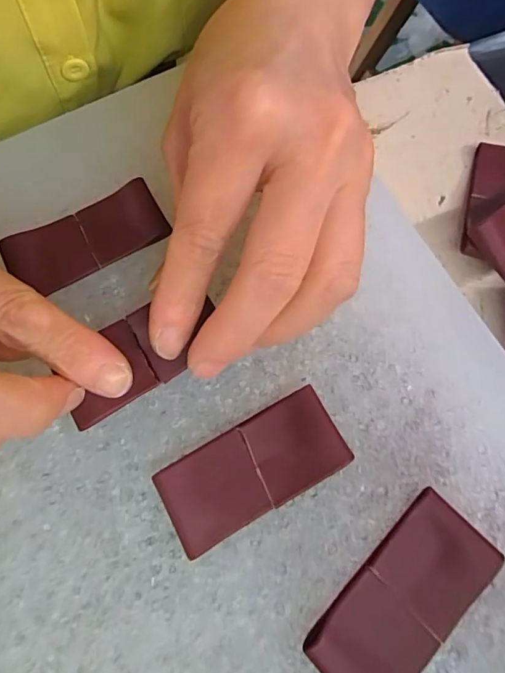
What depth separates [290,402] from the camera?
0.159 metres

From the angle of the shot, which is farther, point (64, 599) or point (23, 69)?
point (23, 69)

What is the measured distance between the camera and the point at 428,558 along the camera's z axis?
0.154 m

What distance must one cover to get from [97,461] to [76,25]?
0.577ft

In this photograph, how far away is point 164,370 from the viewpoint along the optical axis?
0.519 feet

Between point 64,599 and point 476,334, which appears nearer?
point 64,599

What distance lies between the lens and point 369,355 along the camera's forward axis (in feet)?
0.552

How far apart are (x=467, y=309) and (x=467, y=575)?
0.282 feet

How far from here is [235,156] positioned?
118mm

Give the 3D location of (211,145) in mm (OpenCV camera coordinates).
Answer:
(-11, -52, 118)

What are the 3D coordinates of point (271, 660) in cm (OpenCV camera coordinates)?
(0.5, 9.4, 14.8)

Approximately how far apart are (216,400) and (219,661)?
0.245 ft

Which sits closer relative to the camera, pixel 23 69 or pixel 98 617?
pixel 98 617

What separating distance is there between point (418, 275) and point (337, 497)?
0.282ft

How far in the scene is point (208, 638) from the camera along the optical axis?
0.148 metres

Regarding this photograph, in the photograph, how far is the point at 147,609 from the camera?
0.488 ft

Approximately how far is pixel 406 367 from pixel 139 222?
0.112 m

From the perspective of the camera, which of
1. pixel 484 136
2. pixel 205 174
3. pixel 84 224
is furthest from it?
pixel 484 136

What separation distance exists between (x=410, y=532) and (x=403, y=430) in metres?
0.031

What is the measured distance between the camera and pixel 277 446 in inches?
6.13

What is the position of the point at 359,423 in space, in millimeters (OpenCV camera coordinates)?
(36, 29, 163)

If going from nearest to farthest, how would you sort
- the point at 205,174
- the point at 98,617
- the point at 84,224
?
the point at 205,174 < the point at 98,617 < the point at 84,224

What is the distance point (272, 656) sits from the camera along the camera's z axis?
14.8 centimetres
